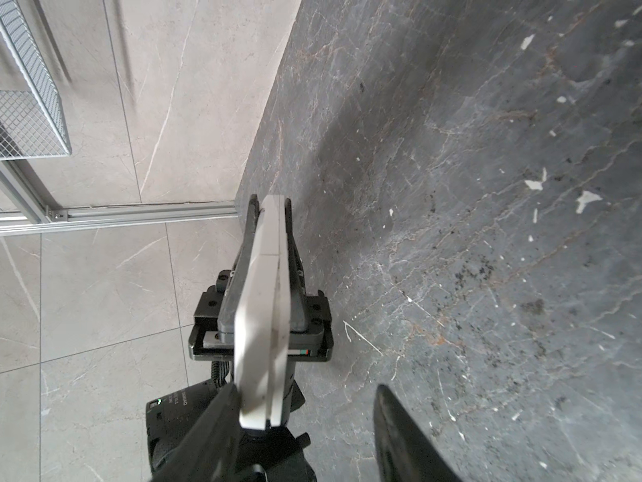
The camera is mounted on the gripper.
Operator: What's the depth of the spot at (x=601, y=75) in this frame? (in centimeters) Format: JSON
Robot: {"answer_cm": 14.0}
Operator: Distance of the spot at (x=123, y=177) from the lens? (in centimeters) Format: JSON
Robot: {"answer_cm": 56.4}
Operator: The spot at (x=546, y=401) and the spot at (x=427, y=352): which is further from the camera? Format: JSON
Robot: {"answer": "spot at (x=427, y=352)"}
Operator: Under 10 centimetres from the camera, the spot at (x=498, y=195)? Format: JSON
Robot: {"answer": false}
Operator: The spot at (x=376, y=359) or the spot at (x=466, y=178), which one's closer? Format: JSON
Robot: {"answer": "spot at (x=466, y=178)"}
